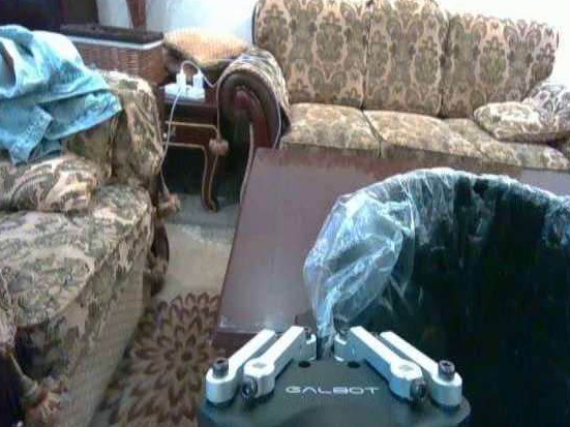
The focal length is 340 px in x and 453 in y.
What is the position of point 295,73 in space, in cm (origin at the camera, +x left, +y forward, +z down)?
(-7.0, 218.4, -68.4)

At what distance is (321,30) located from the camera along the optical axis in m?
2.146

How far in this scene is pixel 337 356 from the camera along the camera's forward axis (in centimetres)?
15.1

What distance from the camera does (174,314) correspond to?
1.410 metres

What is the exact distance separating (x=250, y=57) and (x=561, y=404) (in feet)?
5.956

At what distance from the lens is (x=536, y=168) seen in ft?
5.586

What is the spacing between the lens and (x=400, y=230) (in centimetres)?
18.4

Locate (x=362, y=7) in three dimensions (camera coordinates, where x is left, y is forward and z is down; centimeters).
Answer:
(-51.0, 215.9, -101.2)

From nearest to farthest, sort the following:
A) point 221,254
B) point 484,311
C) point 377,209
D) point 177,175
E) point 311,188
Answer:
1. point 377,209
2. point 484,311
3. point 311,188
4. point 221,254
5. point 177,175

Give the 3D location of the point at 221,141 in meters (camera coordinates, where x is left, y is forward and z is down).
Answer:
(0.332, 1.803, -0.290)

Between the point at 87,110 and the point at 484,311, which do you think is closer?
the point at 484,311

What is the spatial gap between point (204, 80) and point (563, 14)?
8.514 feet

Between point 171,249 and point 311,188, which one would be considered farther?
point 171,249

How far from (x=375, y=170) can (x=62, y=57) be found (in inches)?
42.53

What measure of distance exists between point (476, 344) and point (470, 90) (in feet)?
7.617

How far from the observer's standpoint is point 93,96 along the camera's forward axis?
3.696 feet

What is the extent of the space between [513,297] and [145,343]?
130.7cm

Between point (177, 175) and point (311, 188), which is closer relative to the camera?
point (311, 188)

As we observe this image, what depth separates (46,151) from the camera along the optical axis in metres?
1.049

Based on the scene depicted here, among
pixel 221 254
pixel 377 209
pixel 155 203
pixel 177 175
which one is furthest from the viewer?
pixel 177 175

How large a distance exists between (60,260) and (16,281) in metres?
0.090

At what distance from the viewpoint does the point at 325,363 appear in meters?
0.138

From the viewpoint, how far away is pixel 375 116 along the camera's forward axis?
2.064 metres
